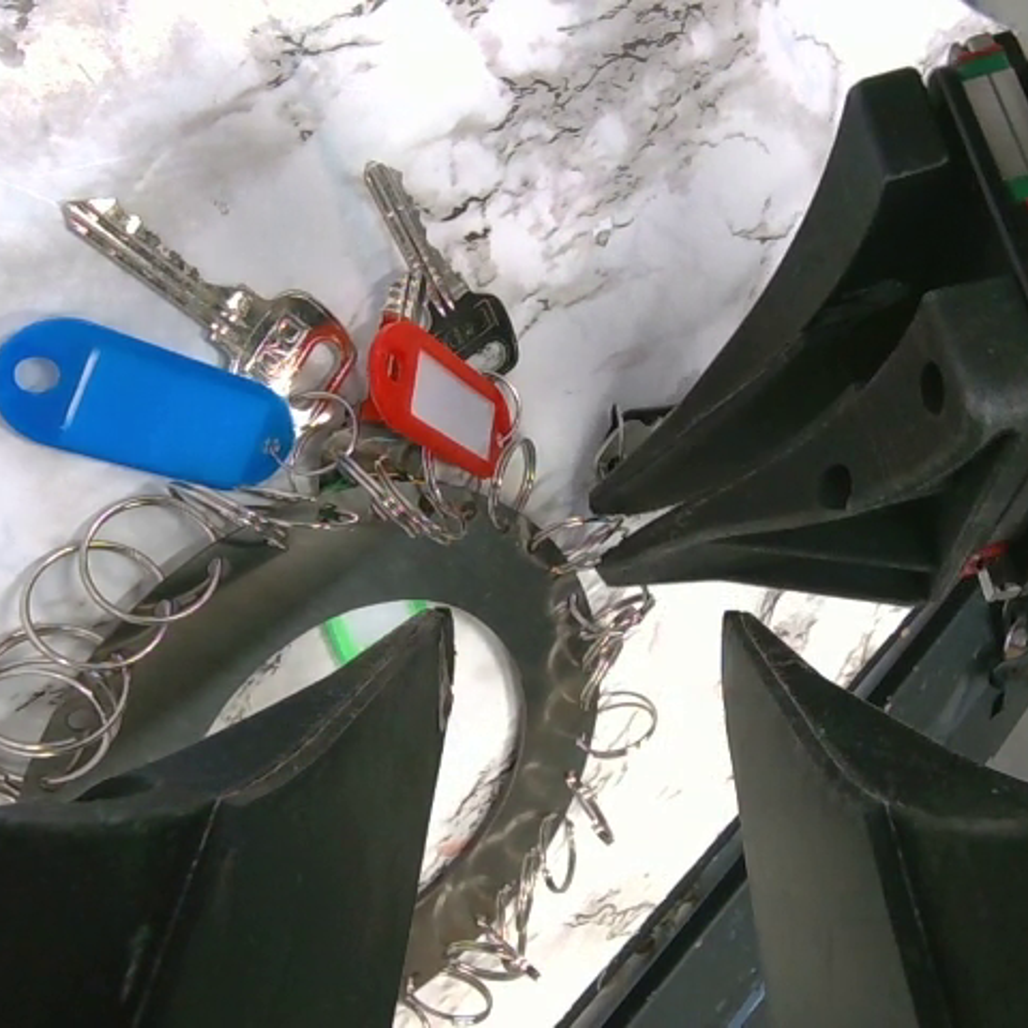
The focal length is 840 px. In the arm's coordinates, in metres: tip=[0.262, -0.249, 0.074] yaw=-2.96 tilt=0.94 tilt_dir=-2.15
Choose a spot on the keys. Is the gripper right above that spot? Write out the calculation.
Keys: pixel (155, 253)
Going straight down, the gripper lands at: (426, 564)
Offset right in the image: about -0.047 m
Offset up in the image: about 0.065 m
Image right, in the arm's axes = (cos(yaw), sin(yaw)) = (cos(-2.96), sin(-2.96)) = (-0.984, -0.181)
Image up, in the arm's axes = (-sin(yaw), cos(yaw)) = (0.181, -0.984)
Move = offset right * image right + offset up * image up = -0.047 * (-0.984, -0.181) + 0.065 * (0.181, -0.984) = (0.058, -0.055) m
New position = tip + move = (0.262, -0.249) + (0.058, -0.055) = (0.320, -0.304) m
Distance to move = sqrt(0.058^2 + (-0.055)^2) = 0.080 m
Lined up (within 0.02 m)? 0.080 >= 0.02, so no
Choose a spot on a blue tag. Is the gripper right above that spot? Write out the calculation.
Blue tag: pixel (133, 403)
Going straight down, the gripper lands at: (426, 564)
Offset right in the image: about -0.055 m
Offset up in the image: about 0.040 m
Image right, in the arm's axes = (cos(yaw), sin(yaw)) = (cos(-2.96), sin(-2.96)) = (-0.984, -0.181)
Image up, in the arm's axes = (-sin(yaw), cos(yaw)) = (0.181, -0.984)
Move = offset right * image right + offset up * image up = -0.055 * (-0.984, -0.181) + 0.040 * (0.181, -0.984) = (0.061, -0.029) m
New position = tip + move = (0.262, -0.249) + (0.061, -0.029) = (0.323, -0.278) m
Distance to move = sqrt(0.061^2 + (-0.029)^2) = 0.068 m
Lined up (within 0.02 m)? 0.068 >= 0.02, so no
